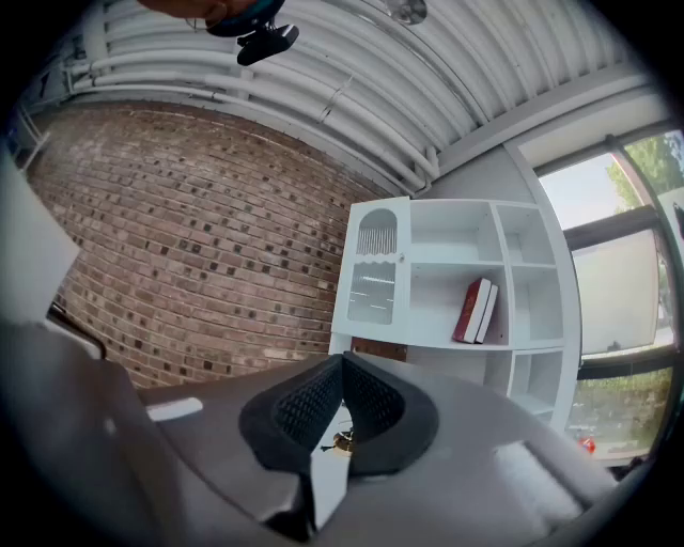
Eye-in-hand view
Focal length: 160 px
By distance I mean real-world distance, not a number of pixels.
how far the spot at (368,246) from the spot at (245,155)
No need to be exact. Just about 983 mm.
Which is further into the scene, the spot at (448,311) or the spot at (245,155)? The spot at (245,155) is further.
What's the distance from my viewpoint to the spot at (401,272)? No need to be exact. Its depth is about 612 mm.
